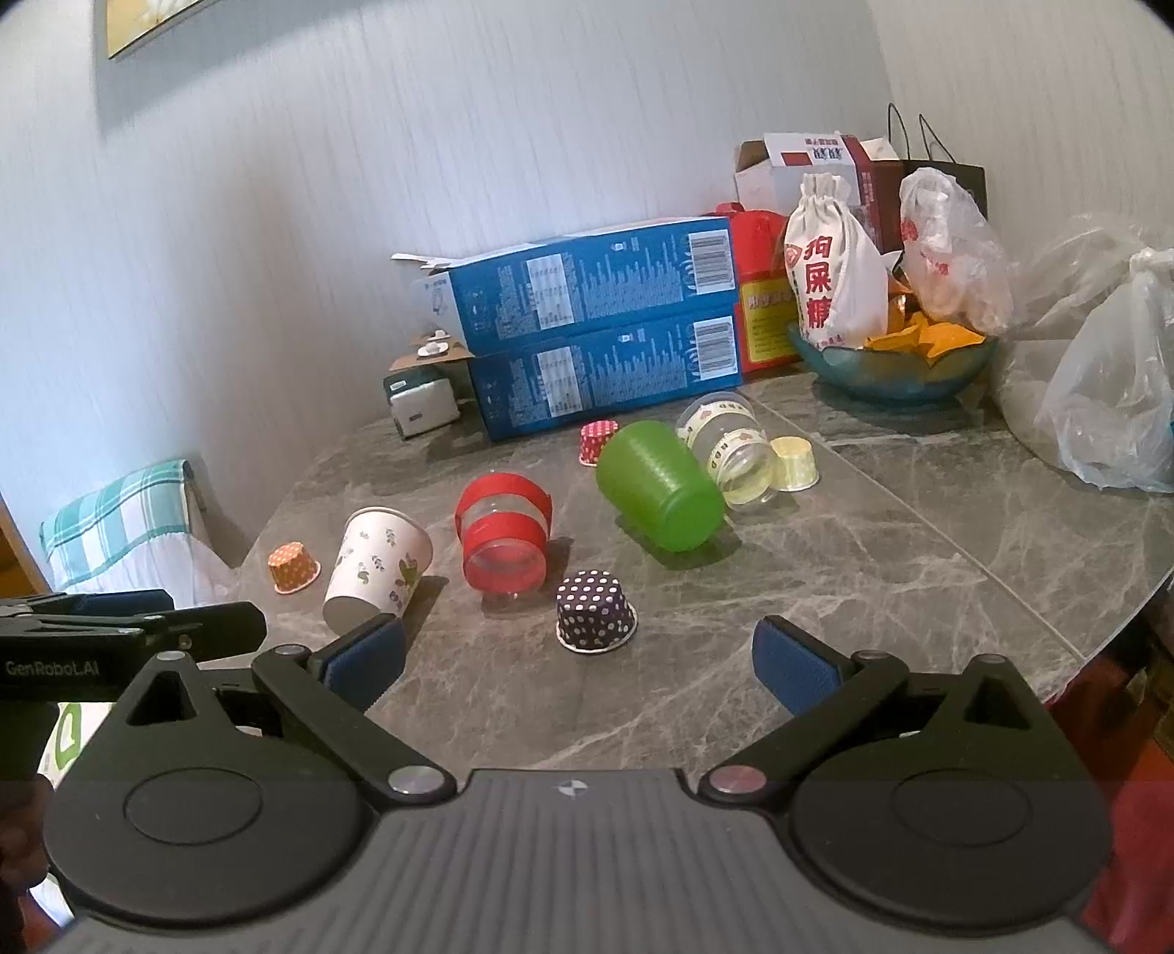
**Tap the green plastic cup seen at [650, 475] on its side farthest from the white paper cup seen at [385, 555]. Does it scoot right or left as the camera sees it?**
Left

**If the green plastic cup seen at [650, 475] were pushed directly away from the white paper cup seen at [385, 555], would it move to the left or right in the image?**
Right

